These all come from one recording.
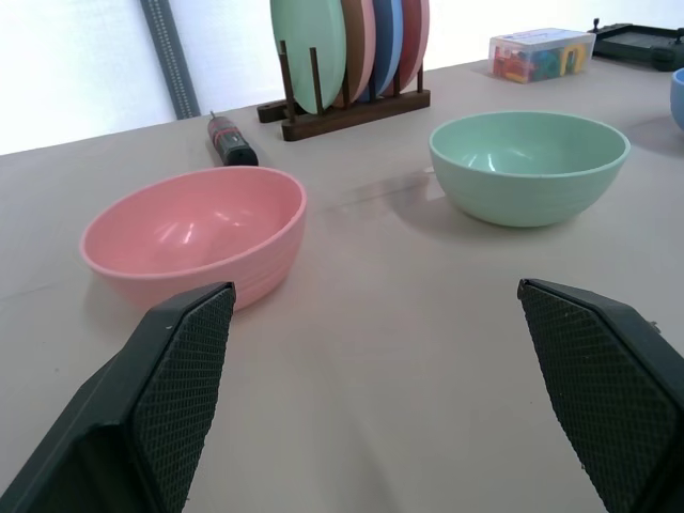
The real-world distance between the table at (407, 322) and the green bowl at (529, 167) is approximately 209 mm.
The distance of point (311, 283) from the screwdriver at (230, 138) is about 250 mm.
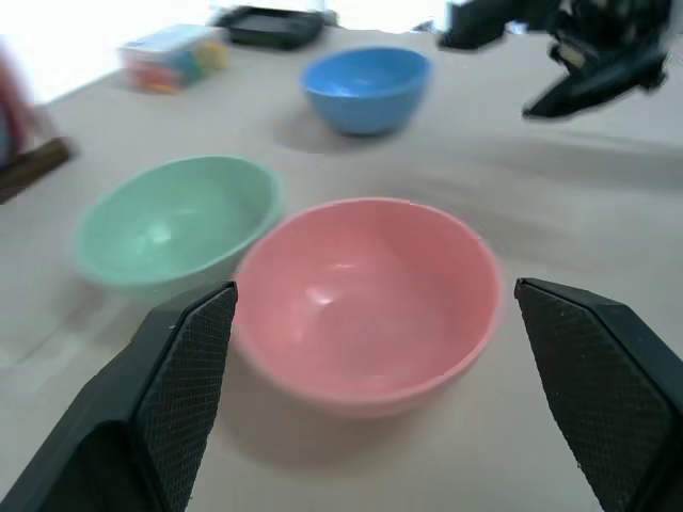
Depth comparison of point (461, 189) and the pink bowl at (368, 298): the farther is point (461, 189).
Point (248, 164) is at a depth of 315 mm.
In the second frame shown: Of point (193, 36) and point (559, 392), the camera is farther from point (193, 36).
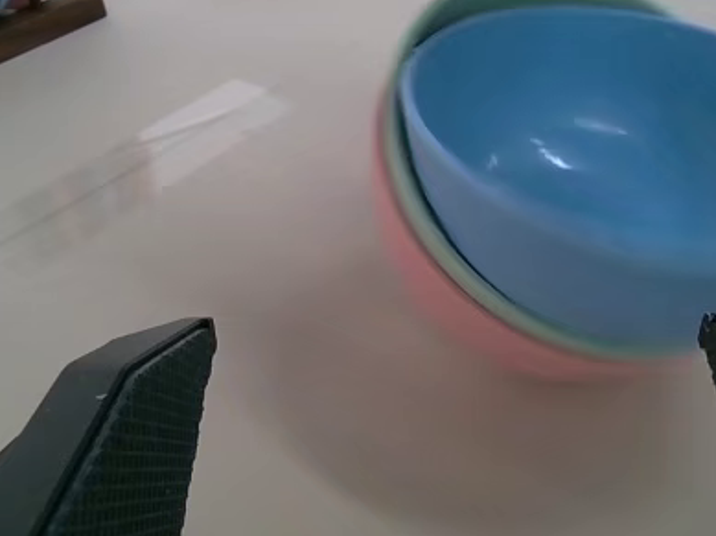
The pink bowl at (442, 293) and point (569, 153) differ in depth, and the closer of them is the pink bowl at (442, 293).
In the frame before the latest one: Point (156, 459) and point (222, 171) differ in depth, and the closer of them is point (156, 459).
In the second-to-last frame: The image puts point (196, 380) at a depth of 76 mm.
